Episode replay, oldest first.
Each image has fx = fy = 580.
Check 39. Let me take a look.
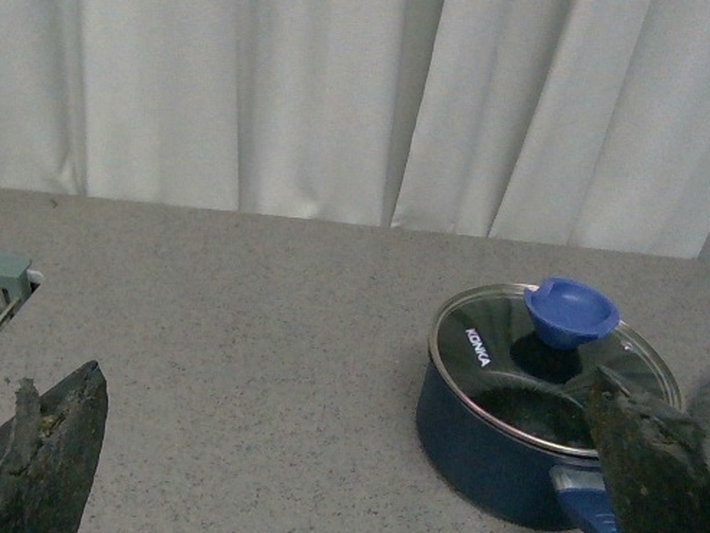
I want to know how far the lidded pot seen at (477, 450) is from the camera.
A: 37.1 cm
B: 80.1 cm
A
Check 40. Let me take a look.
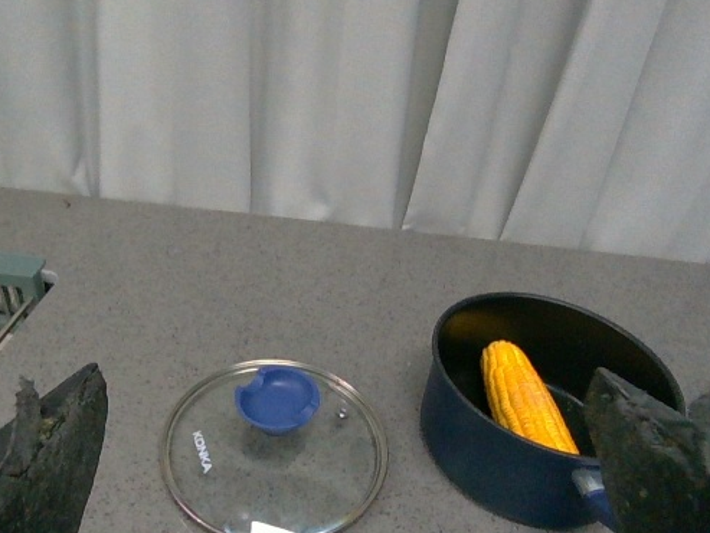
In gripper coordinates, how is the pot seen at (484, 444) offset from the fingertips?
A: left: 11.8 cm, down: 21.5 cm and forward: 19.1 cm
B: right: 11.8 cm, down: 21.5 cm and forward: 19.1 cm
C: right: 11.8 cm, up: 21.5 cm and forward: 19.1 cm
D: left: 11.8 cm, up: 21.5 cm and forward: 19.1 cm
B
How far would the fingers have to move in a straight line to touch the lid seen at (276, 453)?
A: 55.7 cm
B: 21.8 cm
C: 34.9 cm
C
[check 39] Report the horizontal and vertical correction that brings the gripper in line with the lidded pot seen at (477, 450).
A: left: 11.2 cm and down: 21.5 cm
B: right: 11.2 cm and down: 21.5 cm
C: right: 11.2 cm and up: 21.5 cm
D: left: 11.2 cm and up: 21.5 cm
B
